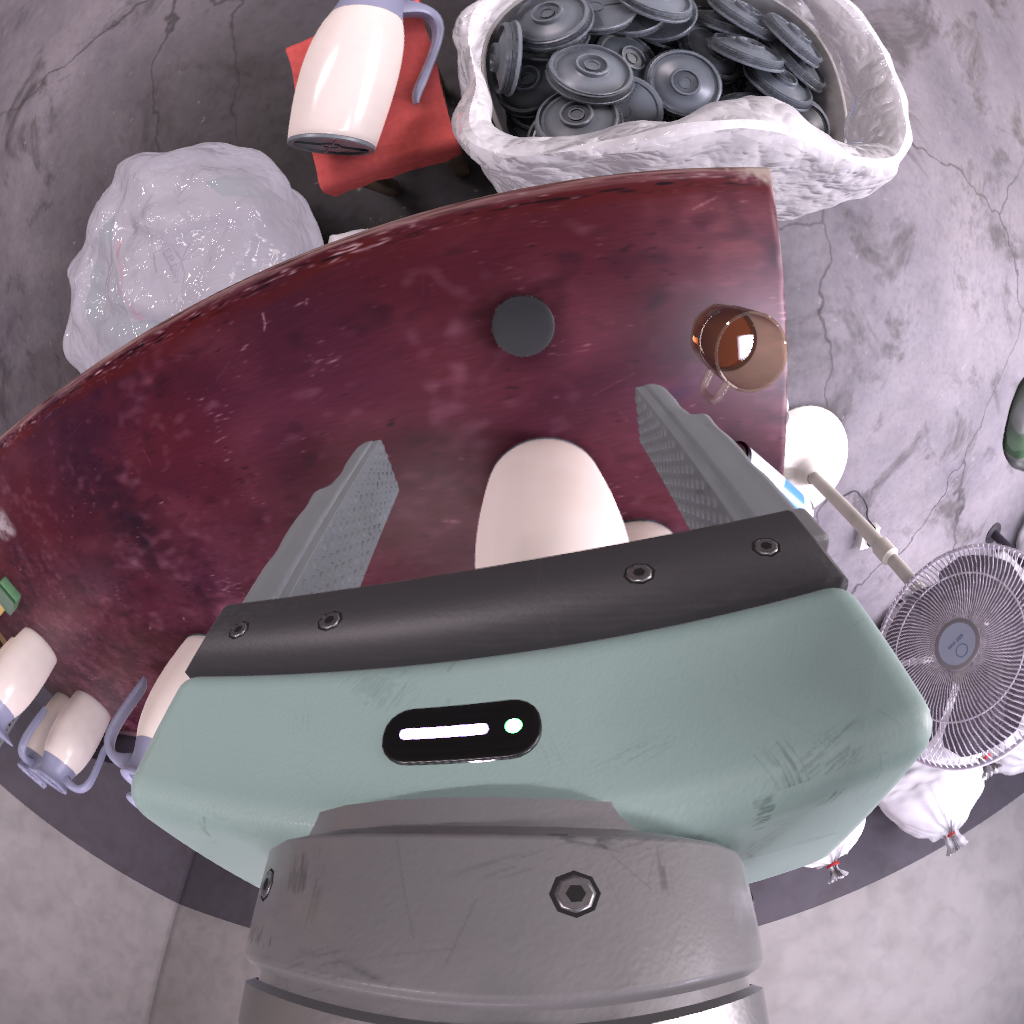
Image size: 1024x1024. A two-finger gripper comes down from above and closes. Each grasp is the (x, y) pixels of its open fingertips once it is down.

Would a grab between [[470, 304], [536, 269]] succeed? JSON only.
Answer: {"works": false, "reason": "slips"}

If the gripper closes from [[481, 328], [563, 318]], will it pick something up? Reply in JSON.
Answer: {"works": true}

